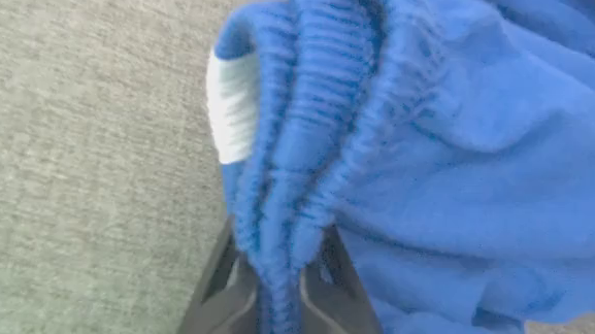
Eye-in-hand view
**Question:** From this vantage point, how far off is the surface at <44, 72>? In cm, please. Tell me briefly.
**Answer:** Roughly 10.8 centimetres from the viewpoint.

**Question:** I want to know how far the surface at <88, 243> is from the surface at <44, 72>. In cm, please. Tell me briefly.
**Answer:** Close to 3.8 centimetres.

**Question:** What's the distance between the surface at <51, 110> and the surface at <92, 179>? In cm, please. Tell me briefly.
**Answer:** 1.7 centimetres

